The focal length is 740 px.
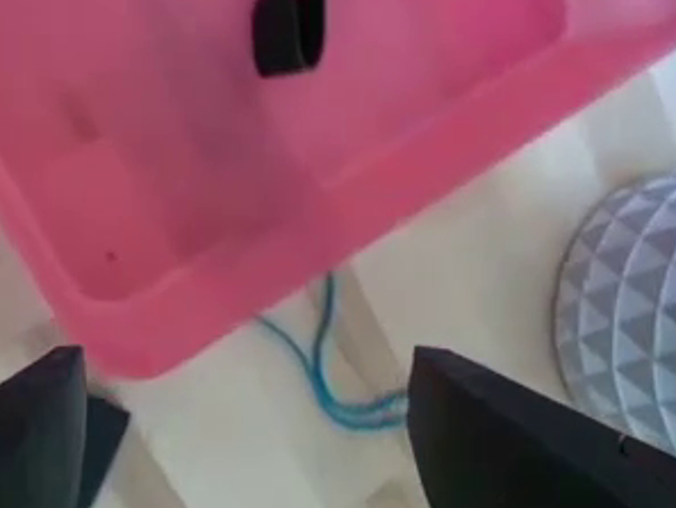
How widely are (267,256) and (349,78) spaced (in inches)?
3.00

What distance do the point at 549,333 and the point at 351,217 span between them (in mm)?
114

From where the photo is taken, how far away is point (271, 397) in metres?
0.28

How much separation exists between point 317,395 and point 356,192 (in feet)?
0.26

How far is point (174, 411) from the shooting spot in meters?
0.27

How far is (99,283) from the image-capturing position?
0.827 ft

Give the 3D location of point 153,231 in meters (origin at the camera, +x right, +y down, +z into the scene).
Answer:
(-0.066, -0.008, 0.259)

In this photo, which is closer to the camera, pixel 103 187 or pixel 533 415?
pixel 533 415

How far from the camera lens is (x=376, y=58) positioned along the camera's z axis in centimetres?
29.4

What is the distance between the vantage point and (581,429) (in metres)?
0.08

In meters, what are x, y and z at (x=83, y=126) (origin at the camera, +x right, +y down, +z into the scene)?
(-0.088, -0.045, 0.247)

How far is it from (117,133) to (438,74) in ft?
0.43

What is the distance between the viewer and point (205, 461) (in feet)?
0.90

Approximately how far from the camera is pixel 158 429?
0.27 meters

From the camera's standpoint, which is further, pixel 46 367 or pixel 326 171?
pixel 326 171

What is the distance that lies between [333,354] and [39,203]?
0.13 m

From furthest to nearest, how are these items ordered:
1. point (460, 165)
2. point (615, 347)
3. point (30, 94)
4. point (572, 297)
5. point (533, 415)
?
point (572, 297)
point (615, 347)
point (460, 165)
point (30, 94)
point (533, 415)

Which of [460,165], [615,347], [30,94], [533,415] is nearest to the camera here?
[533,415]

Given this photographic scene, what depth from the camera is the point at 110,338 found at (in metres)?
0.23

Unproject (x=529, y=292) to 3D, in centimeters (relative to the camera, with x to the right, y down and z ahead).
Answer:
(7.8, 1.6, 33.1)

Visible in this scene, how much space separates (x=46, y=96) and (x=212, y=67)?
6.1 cm

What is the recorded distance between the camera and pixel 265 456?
0.28m

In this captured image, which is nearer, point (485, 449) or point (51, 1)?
point (485, 449)
